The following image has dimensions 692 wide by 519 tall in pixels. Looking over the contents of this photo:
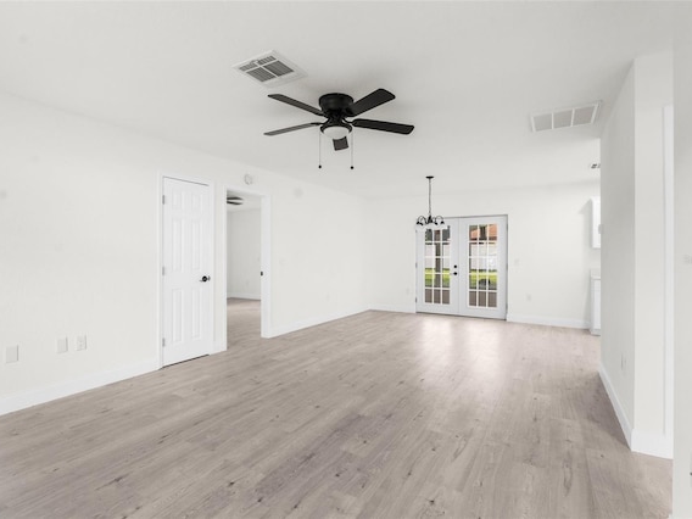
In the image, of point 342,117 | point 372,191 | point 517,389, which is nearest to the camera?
point 342,117

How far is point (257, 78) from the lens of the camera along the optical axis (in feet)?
8.90

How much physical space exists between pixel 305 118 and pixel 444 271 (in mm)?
5413

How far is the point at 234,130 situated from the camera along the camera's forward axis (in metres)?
3.88

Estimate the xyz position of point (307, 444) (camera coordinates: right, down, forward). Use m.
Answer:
(-0.27, 1.28, 2.53)

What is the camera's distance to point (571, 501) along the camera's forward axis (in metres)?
1.97

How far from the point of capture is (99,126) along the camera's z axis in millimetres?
3599

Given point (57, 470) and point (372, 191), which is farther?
point (372, 191)

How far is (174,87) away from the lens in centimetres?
288

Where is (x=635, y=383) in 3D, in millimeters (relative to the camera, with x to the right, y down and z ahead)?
(1949, 834, 2526)

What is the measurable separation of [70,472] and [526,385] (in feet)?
12.5

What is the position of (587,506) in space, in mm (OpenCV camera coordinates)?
(1248, 1275, 1930)

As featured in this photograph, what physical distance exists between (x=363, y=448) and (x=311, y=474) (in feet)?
1.44

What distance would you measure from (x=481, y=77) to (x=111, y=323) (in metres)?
4.09

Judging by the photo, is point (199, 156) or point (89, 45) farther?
point (199, 156)

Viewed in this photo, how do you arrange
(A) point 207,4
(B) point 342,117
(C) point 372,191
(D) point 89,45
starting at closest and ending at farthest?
(A) point 207,4, (D) point 89,45, (B) point 342,117, (C) point 372,191

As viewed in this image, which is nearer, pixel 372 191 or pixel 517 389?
pixel 517 389

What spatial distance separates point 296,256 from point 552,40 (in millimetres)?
4870

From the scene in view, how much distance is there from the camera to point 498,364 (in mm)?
4416

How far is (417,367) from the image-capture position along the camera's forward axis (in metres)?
4.28

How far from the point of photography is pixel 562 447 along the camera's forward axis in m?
2.52

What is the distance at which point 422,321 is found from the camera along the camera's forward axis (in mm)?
7323

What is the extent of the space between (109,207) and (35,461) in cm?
232
